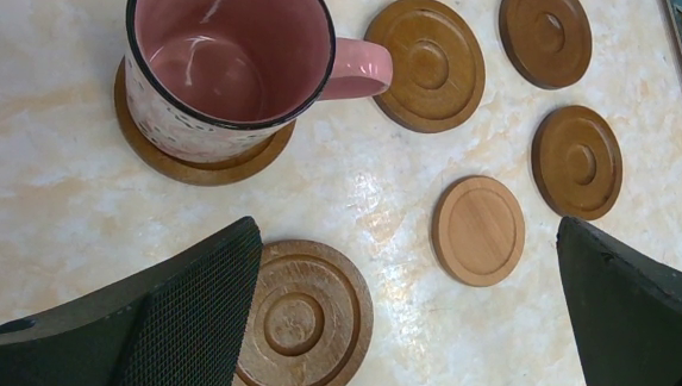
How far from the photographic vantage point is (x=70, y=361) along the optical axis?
0.07 metres

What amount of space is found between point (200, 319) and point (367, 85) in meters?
0.18

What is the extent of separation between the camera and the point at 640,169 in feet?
1.64

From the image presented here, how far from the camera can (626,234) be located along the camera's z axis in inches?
19.07

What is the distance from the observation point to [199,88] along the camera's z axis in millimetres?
332

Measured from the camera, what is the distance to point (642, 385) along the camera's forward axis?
9.2cm

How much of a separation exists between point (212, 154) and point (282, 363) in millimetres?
143

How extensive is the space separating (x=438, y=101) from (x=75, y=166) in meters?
0.25

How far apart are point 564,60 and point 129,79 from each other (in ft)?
1.24

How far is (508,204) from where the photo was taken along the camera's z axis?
0.42 metres

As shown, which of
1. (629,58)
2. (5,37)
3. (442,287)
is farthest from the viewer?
(629,58)

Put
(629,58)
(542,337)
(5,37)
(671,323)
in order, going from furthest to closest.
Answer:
1. (629,58)
2. (542,337)
3. (5,37)
4. (671,323)

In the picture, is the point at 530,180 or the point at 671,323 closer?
the point at 671,323

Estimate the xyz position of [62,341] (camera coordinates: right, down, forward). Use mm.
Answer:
(-35, 19, 70)

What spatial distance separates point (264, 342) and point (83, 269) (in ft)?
0.37

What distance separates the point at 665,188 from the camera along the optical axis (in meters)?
0.51

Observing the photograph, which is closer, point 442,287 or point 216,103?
point 216,103

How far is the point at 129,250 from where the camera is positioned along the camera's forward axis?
32.1cm

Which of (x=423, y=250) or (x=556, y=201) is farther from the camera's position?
(x=556, y=201)

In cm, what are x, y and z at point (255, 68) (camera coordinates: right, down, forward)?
(-5.4, -8.0, 33.5)

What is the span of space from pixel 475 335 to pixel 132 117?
0.29 metres

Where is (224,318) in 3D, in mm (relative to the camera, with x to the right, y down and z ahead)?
(-26, 29, 125)

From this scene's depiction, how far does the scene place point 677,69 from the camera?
21.19 inches
